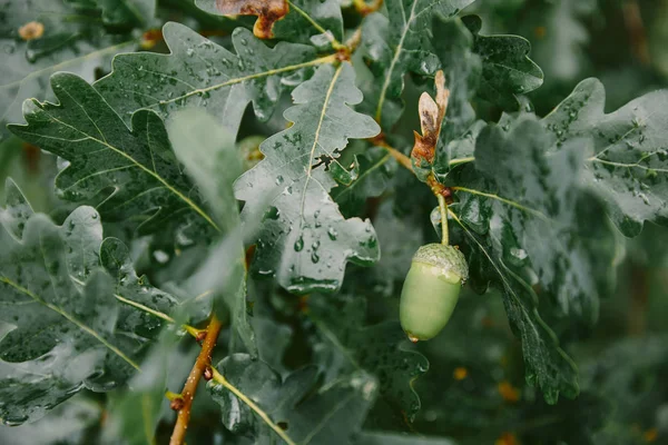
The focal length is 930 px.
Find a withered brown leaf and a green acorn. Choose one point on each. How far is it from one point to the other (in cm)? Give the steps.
Withered brown leaf: at (430, 121), depth ≈ 26.3 cm
Green acorn: at (431, 290), depth ≈ 25.4 cm
Difference in the image plane ≈ 4.7 cm
Depth difference = 26.3 − 25.4 = 0.9 cm
Straight-line distance = √(difference in the image plane² + depth difference²) = √(4.7² + 0.9²) = 4.8 cm
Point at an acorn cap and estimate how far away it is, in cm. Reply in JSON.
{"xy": [444, 261], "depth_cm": 25.5}
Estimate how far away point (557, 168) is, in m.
0.230
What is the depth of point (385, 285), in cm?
34.9
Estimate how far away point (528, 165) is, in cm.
23.8
